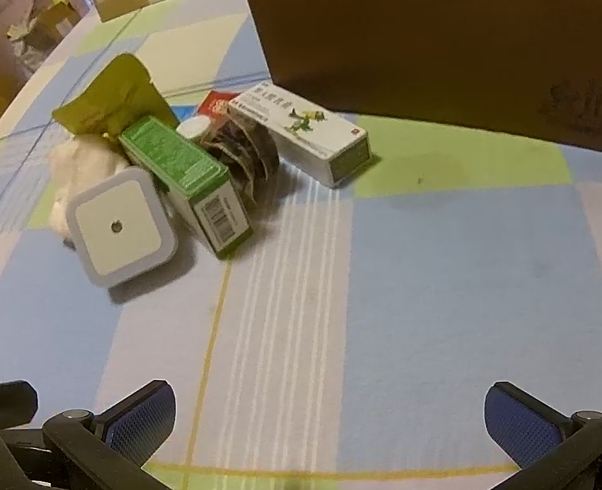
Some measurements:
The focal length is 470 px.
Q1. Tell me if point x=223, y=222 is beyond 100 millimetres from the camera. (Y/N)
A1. Y

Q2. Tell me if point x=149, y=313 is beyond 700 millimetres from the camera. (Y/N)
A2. N

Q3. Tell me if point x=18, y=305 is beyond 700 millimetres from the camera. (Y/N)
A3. N

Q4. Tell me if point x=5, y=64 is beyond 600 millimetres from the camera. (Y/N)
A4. Y

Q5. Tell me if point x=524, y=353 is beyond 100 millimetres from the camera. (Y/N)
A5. Y

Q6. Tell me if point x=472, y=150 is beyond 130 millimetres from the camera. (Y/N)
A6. Y

